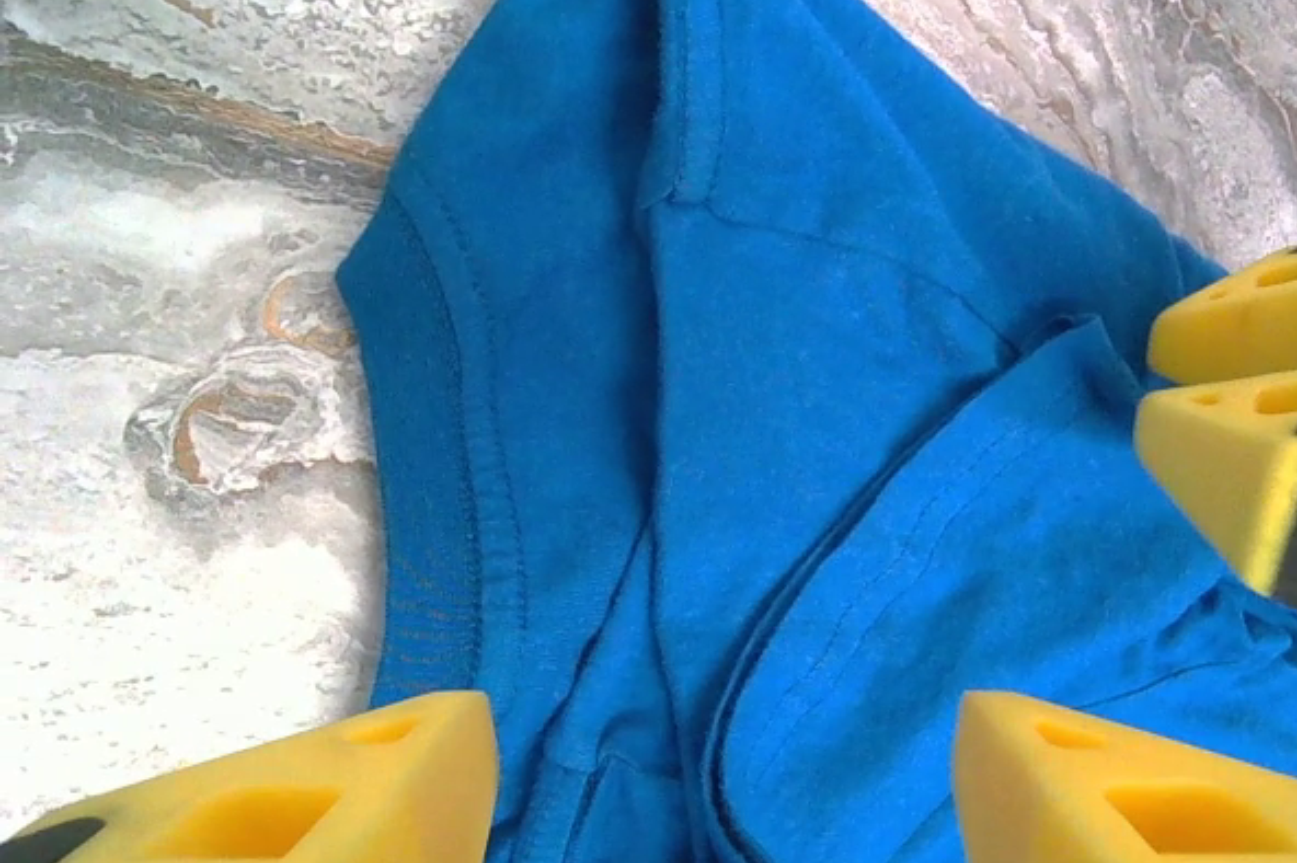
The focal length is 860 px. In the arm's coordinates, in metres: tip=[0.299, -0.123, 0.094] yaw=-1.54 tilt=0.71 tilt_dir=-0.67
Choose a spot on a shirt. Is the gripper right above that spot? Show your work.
Shirt: pixel (767, 329)
Where the gripper would land: (535, 637)
Offset right in the image ≈ 0.044 m
Offset up in the image ≈ 0.059 m
Image right, in the arm's axes = (cos(yaw), sin(yaw)) = (cos(-1.54), sin(-1.54)) = (0.031, -1.000)
Image up, in the arm's axes = (-sin(yaw), cos(yaw)) = (1.000, 0.031)
Move = offset right × image right + offset up × image up = 0.044 × (0.031, -1.000) + 0.059 × (1.000, 0.031) = (0.060, -0.042) m
New position = tip + move = (0.299, -0.123) + (0.060, -0.042) = (0.359, -0.165) m
Length of the move = √(0.060² + (-0.042)²) = 0.073 m
Lined up (within 0.02 m)? 0.073 ≥ 0.02, so no
